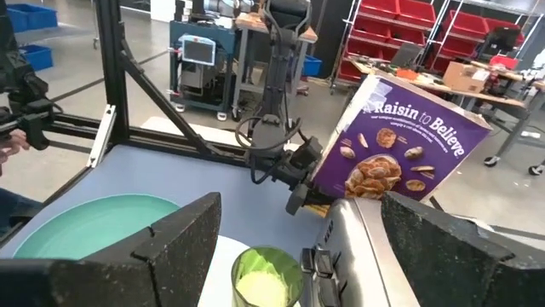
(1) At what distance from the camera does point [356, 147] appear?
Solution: 46.1 centimetres
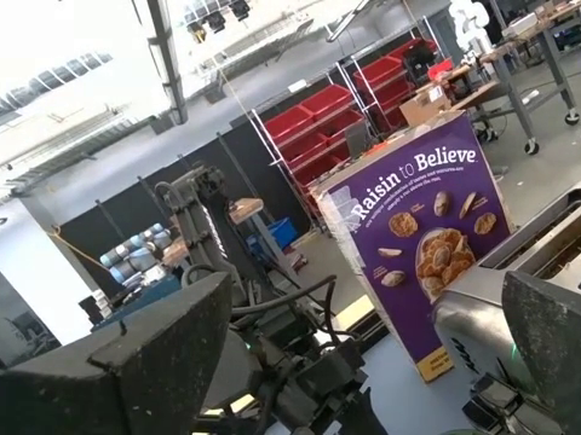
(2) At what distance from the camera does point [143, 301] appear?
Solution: 262.0 centimetres
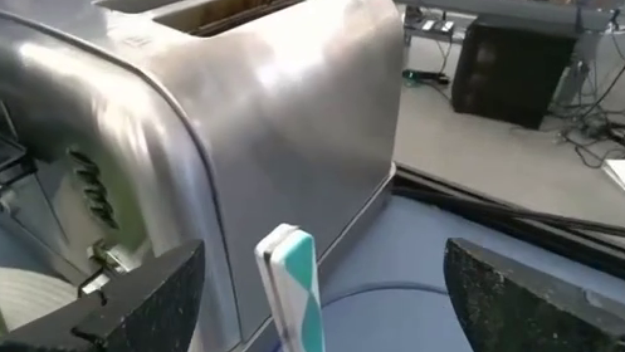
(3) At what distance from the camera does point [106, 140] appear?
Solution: 14.9 centimetres
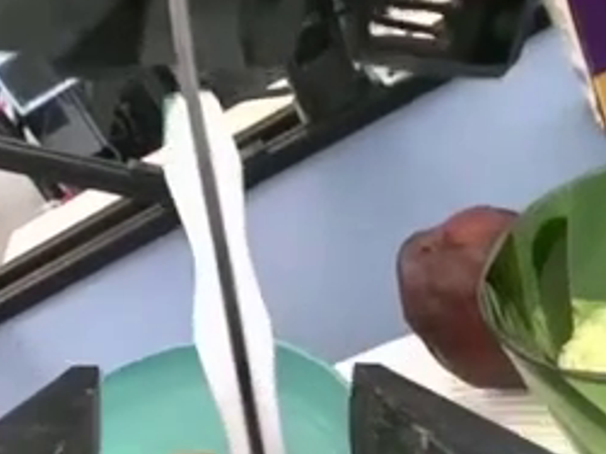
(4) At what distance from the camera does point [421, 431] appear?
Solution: 8.6 centimetres
